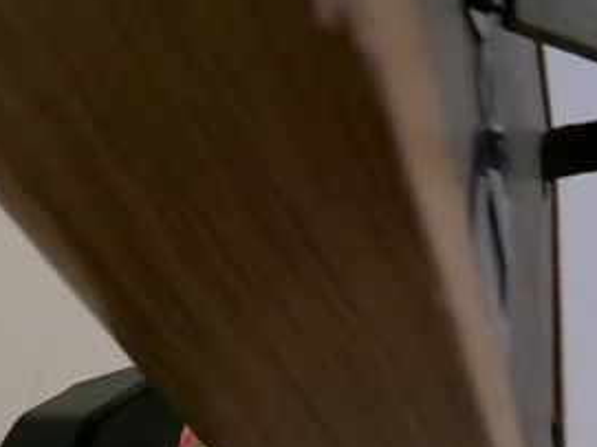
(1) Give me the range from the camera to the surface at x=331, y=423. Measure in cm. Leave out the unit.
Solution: 7.1
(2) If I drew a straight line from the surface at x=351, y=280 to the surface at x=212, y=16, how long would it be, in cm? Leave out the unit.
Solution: 2.0
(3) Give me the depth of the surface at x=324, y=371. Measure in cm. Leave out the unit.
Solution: 6.7
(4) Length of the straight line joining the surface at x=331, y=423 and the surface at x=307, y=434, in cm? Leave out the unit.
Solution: 0.3
